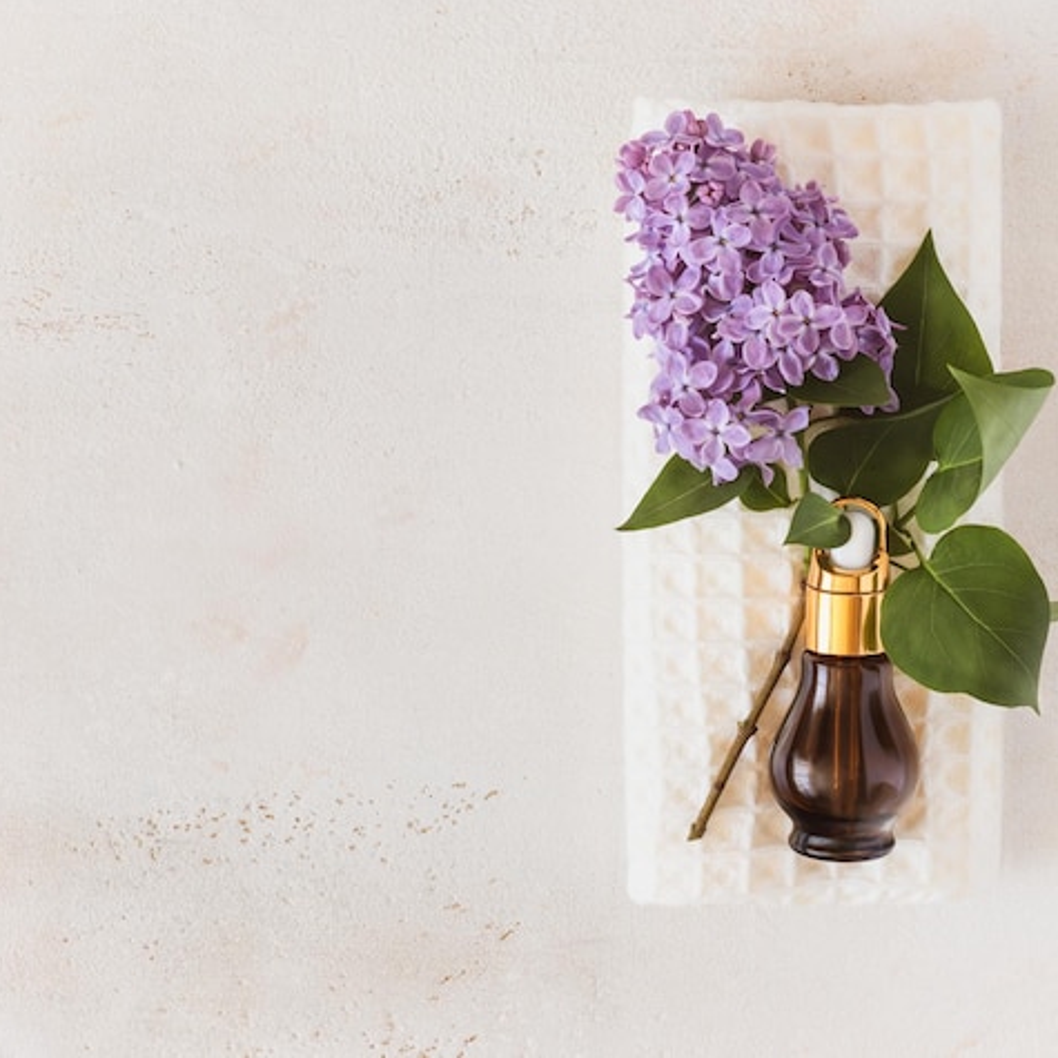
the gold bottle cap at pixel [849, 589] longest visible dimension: 44 mm
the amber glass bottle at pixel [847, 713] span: 103 mm
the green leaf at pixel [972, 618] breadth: 47 mm
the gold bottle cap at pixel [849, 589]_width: 23 mm
